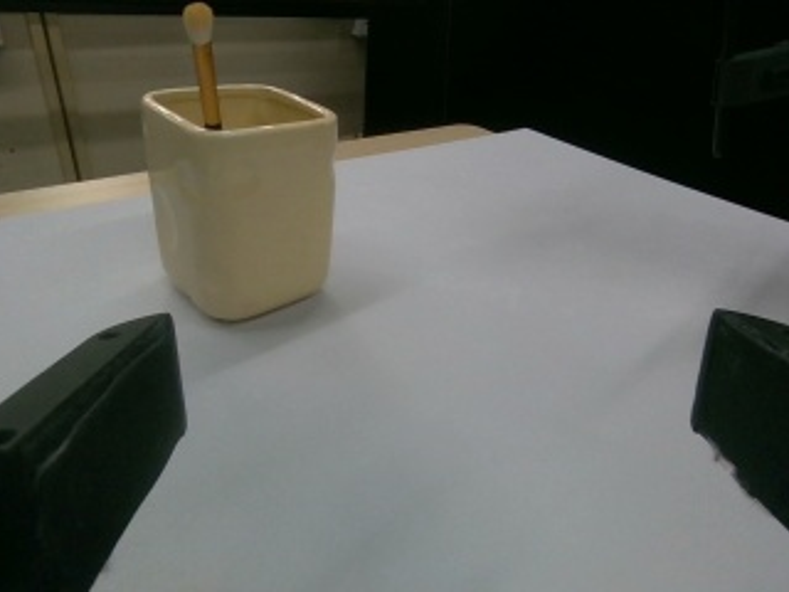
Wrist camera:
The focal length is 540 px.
The z-distance from the camera to the cup near <237, 196> is 25.5cm.
The span of the cup near <237, 196> from edge to edge is 9.5cm.
At full length, the cup near <237, 196> measures close to 13.7cm.
